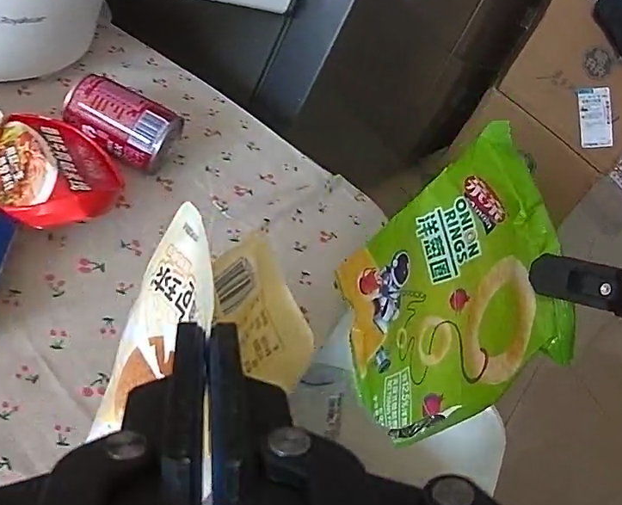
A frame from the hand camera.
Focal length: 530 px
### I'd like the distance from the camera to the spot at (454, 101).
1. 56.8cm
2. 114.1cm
2.

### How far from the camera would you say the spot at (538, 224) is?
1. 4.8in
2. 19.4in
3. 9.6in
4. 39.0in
3.

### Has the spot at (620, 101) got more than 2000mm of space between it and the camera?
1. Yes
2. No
2.

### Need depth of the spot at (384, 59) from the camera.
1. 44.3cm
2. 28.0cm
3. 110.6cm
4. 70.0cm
4.

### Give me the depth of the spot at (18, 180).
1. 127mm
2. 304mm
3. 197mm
2.

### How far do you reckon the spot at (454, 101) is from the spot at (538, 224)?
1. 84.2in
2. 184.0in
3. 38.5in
3.

